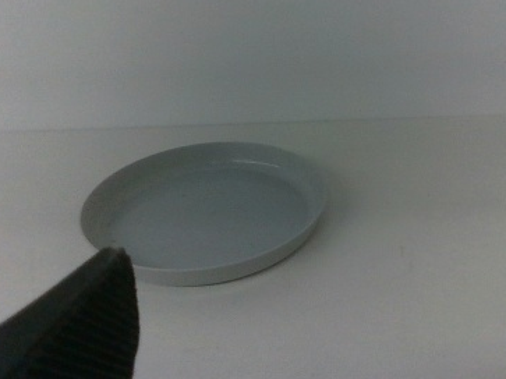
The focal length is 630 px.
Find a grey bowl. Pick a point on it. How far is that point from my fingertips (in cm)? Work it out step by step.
Where the fingertips would meet: pixel (329, 294), depth ≈ 11.9 cm
Grey bowl: pixel (205, 212), depth ≈ 49.4 cm
Ahead = object depth − fingertip depth = 49.4 − 11.9 = 37.5 cm
Right of the fingertips ≈ -7.6 cm
Down from the fingertips ≈ 3.6 cm
Distance = √(ahead² + right² + down²) = √(37.5² + (-7.6)² + 3.6²) = 38.4 cm
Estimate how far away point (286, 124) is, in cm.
65.2
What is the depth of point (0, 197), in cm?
53.9
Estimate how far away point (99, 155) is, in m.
0.613
